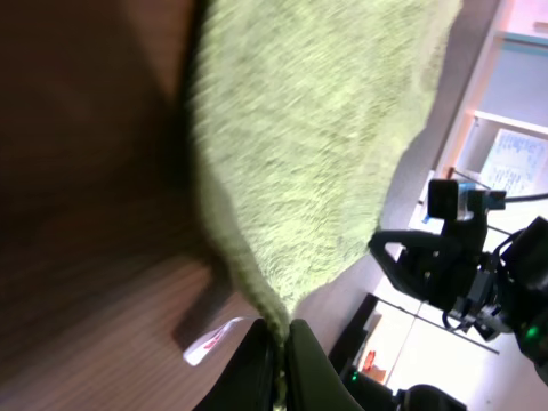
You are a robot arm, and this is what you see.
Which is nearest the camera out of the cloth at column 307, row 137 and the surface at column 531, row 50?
The cloth at column 307, row 137.
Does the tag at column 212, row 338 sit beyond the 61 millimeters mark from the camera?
Yes.
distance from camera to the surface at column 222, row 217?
About 105 millimeters.
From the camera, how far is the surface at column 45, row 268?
About 64 millimeters.
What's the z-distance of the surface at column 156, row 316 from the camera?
About 100 millimeters.
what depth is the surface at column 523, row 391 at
About 2686 millimeters.
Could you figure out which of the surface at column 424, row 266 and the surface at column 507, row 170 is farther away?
The surface at column 507, row 170.
